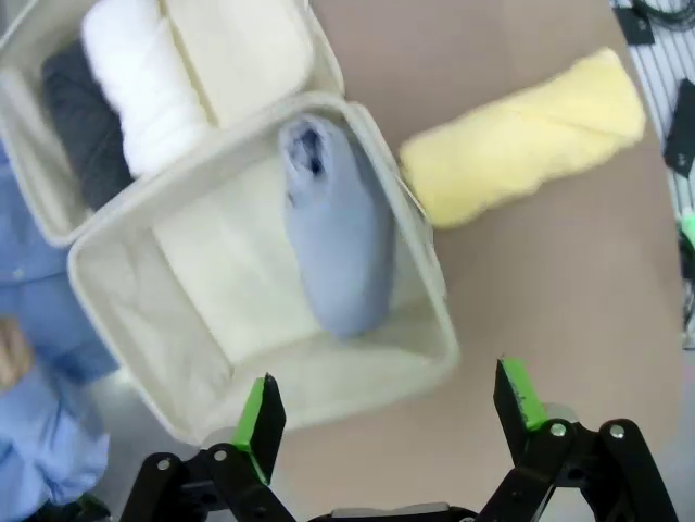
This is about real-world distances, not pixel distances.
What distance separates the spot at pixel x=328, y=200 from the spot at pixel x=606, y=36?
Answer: Approximately 13.9 inches.
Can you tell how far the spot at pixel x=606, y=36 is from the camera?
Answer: I'd estimate 11.3 inches.
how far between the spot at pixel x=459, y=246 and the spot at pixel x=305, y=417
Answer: Close to 8.6 inches.
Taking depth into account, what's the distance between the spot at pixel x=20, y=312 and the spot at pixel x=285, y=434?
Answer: The distance is about 14.6 inches.
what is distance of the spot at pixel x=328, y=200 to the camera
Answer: 7.5 inches, roughly.
